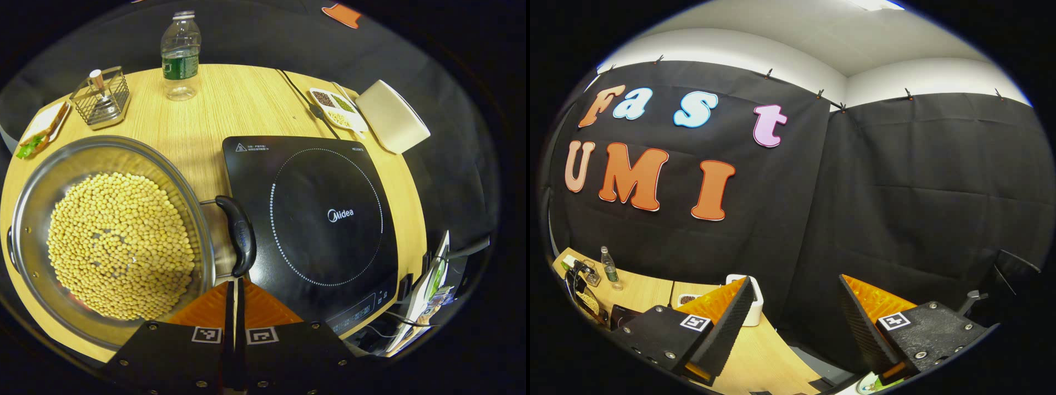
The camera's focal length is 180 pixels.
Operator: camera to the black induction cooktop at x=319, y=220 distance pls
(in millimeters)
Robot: 216
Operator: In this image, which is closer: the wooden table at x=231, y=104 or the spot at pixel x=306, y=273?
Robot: spot at pixel x=306, y=273
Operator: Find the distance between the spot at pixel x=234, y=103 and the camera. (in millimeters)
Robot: 319
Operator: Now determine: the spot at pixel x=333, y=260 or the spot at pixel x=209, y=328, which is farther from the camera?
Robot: spot at pixel x=333, y=260
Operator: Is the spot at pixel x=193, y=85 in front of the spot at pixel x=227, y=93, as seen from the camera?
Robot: yes
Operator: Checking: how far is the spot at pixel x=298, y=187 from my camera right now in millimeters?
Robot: 222
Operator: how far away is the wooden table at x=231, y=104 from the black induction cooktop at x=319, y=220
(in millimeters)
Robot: 298
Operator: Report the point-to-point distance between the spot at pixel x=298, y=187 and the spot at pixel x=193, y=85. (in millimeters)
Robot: 291
